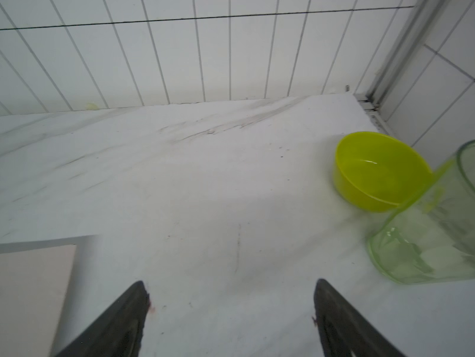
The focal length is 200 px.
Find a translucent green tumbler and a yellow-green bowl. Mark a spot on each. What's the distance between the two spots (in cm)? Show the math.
Translucent green tumbler: pixel (451, 236), depth ≈ 14.6 cm
Yellow-green bowl: pixel (382, 171), depth ≈ 29.0 cm
Gap across the image ≈ 7.7 cm
Depth gap = 29.0 - 14.6 = 14.4 cm
Distance = sqrt(gap across the image^2 + depth gap^2) = sqrt(7.7^2 + 14.4^2) = 16.3 cm
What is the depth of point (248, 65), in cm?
38.6
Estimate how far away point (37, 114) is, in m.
0.430
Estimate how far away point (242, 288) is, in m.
0.226
